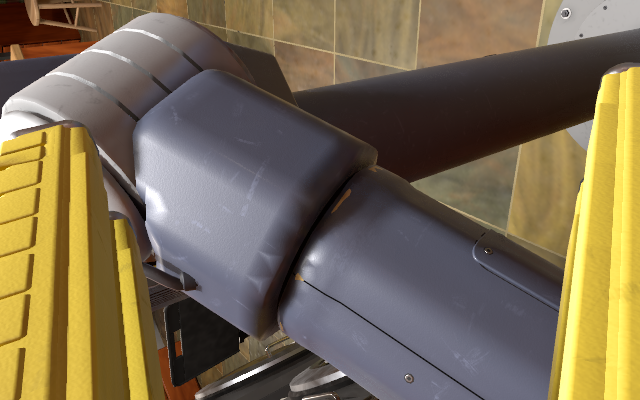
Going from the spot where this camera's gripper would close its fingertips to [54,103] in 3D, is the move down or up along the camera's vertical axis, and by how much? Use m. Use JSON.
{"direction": "up", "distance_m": 0.035}

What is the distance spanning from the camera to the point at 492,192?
5.596 feet

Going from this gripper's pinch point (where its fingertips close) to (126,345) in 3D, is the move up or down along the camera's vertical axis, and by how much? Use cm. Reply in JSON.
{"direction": "down", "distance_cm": 4.1}

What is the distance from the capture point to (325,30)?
2138 millimetres

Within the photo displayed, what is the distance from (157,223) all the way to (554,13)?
4.662 feet

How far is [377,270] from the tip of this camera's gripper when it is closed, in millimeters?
94

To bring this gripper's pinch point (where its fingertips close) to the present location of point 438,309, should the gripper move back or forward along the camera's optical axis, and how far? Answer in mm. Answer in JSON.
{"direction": "forward", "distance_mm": 74}

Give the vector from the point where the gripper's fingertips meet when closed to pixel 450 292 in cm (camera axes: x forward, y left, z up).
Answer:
(7.6, -4.7, -4.7)

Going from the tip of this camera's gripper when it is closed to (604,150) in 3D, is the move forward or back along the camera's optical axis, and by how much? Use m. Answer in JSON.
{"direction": "back", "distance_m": 0.046}

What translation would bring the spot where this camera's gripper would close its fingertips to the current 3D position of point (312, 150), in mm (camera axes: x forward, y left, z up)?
(104, 9, 13)

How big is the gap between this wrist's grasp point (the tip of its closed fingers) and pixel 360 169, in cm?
13.3

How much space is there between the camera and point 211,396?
192.6 cm

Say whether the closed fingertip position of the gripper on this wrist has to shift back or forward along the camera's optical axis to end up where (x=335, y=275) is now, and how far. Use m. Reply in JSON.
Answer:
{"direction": "forward", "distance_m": 0.088}

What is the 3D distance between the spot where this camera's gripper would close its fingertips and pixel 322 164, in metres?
0.100

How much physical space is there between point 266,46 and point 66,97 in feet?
7.666

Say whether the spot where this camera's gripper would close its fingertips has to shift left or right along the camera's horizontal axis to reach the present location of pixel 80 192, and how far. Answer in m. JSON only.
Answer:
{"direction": "left", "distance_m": 0.054}

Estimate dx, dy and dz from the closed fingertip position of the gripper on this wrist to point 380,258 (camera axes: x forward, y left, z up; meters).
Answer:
(0.086, -0.020, -0.034)

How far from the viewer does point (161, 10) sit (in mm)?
3292

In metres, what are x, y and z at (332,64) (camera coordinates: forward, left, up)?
(2.158, -0.049, 0.532)

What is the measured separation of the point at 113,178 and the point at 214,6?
2.738 metres
